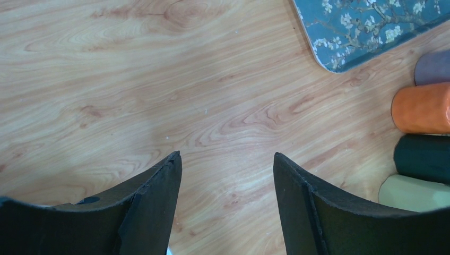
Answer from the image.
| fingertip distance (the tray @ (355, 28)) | 38 cm |
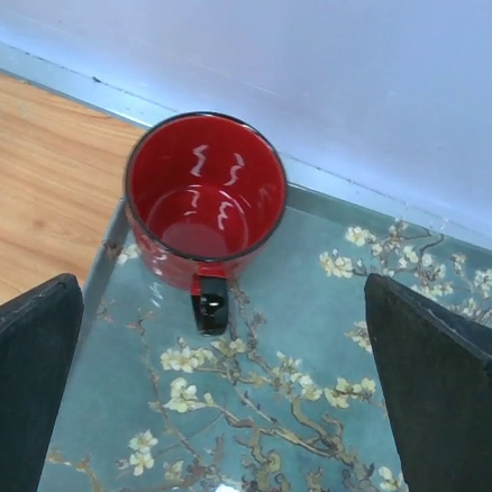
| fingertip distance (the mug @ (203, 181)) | 18 cm |
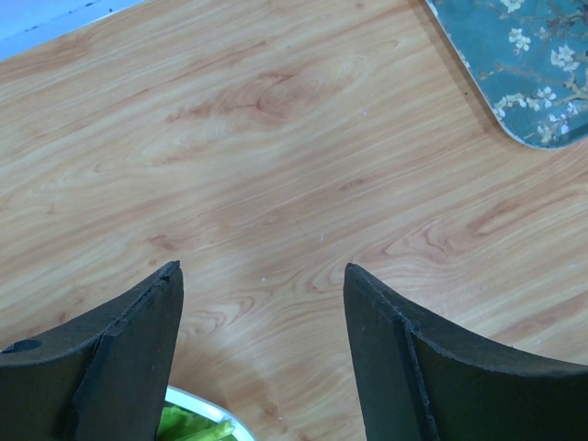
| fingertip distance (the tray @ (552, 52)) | 39 cm |
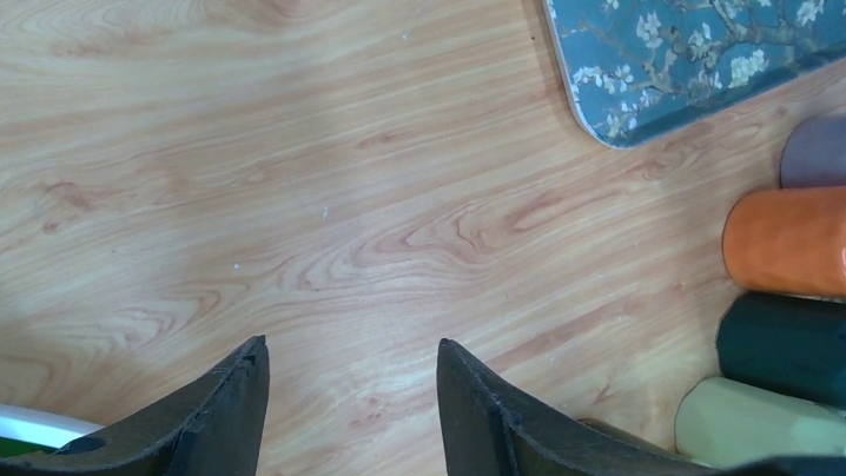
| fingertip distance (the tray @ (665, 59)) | 39 cm |
